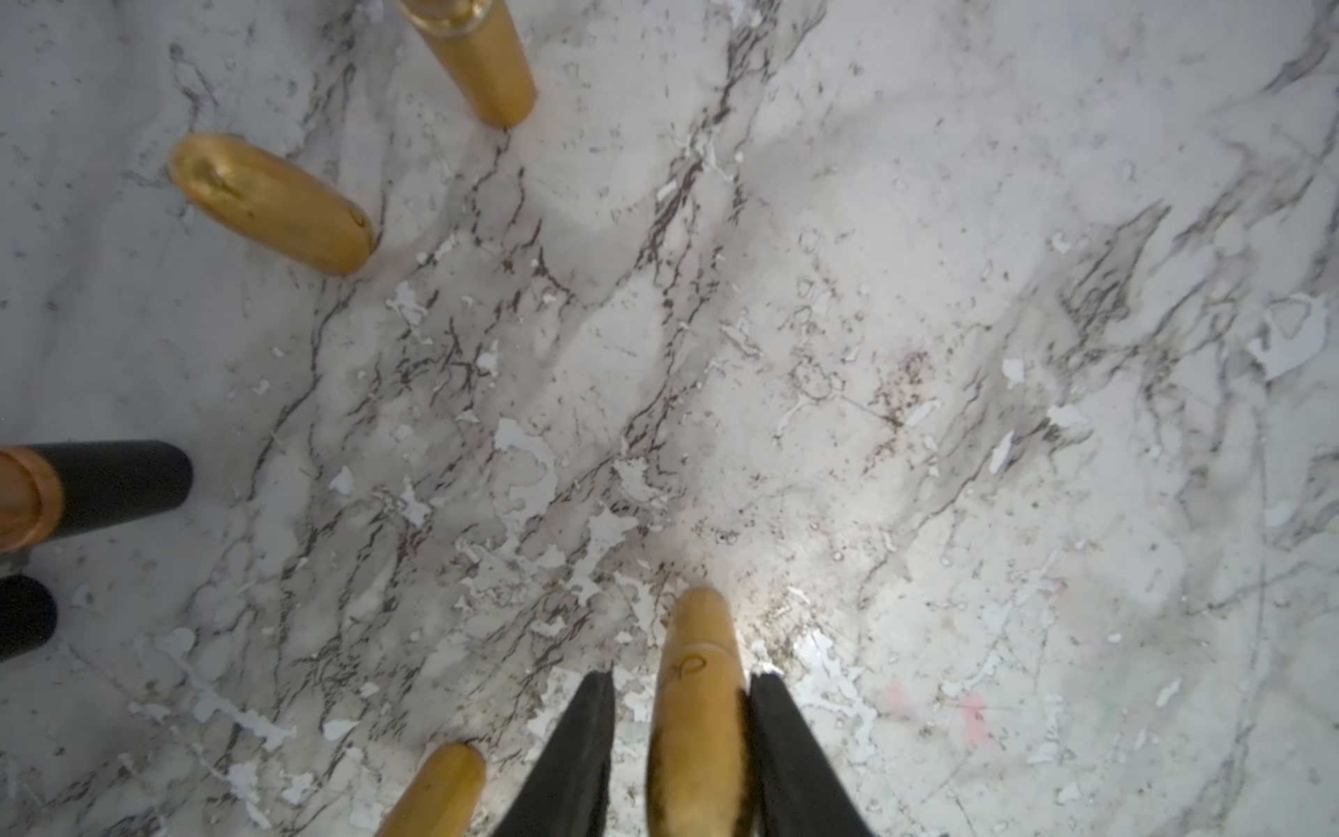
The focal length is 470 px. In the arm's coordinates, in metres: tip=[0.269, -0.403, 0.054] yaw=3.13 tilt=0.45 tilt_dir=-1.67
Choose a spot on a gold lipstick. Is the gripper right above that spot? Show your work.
Gold lipstick: at (698, 695)
Going straight down, the gripper lands at: (676, 692)
Gap right in the picture ≈ 0.003 m
Gap up in the picture ≈ 0.005 m
Picture right, in the arm's axes = (cos(yaw), sin(yaw)) = (cos(3.13), sin(3.13)) = (-1.000, 0.012)
Picture up, in the arm's axes = (-sin(yaw), cos(yaw)) = (-0.012, -1.000)
Move = gap right · picture right + gap up · picture up = 0.003 · (-1.000, 0.012) + 0.005 · (-0.012, -1.000) = (-0.003, -0.005) m
Target = tip + move = (0.269, -0.403) + (-0.003, -0.005) = (0.266, -0.408) m
Length of the move = √((-0.003)² + (-0.005)²) = 0.006 m
Lined up (within 0.02 m)? 0.006 < 0.02, so yes
